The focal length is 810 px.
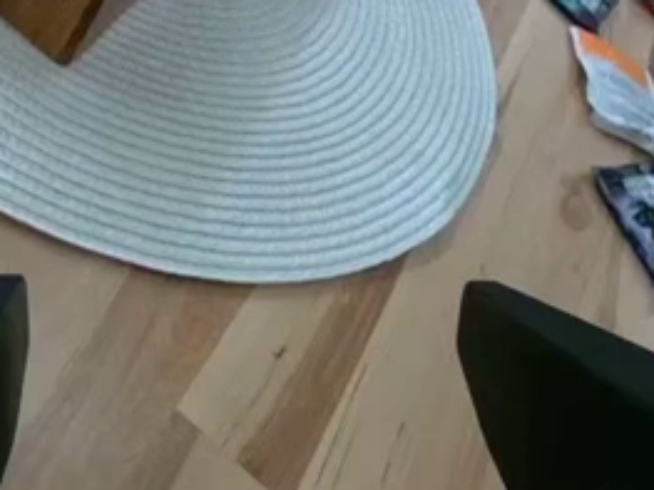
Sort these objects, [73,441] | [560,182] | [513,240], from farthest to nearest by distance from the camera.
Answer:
[560,182] → [513,240] → [73,441]

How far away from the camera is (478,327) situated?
0.108m

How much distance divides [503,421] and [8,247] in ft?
0.560

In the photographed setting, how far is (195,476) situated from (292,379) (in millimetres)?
49

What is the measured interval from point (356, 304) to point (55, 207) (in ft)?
0.376

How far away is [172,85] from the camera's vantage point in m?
0.293

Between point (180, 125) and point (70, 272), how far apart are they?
0.251 ft

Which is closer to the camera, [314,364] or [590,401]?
[590,401]

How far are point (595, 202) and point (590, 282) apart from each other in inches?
2.08

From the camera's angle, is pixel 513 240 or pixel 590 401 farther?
pixel 513 240

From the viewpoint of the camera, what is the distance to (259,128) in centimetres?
30.9

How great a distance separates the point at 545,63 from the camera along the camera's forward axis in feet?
1.541

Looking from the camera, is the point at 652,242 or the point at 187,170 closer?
the point at 187,170

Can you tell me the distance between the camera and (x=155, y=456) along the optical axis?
0.745 feet

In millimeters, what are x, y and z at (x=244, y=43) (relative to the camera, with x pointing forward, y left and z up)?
(327, 34, 83)

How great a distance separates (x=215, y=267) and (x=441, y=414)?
9.7 cm

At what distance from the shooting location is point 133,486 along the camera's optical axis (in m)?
0.219

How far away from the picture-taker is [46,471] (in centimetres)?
20.6

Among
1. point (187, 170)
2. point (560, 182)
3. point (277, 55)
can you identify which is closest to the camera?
point (187, 170)

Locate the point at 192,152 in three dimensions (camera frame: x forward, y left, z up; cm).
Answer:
(28.4, 4.8, 3.3)

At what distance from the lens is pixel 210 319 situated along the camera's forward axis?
25.8 cm

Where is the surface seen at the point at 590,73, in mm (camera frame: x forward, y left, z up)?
(483, -147, 99)

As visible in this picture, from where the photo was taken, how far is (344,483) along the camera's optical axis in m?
0.261
